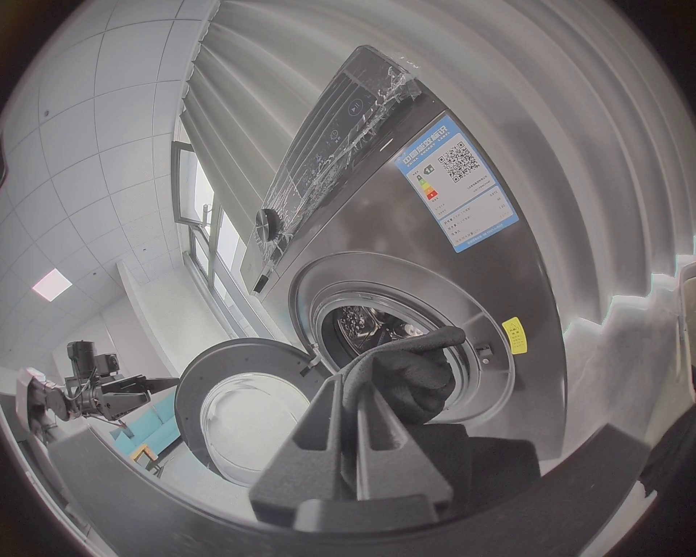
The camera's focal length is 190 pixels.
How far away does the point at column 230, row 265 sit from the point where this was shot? ~92.2 inches
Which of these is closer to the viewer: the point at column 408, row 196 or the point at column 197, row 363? the point at column 408, row 196
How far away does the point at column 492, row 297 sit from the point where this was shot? ~6.5 inches
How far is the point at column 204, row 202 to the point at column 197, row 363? ~94.6 inches
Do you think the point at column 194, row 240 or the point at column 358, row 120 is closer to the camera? the point at column 358, row 120
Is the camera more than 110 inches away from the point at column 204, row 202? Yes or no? no
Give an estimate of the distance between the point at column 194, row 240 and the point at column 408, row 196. ~152.9 inches
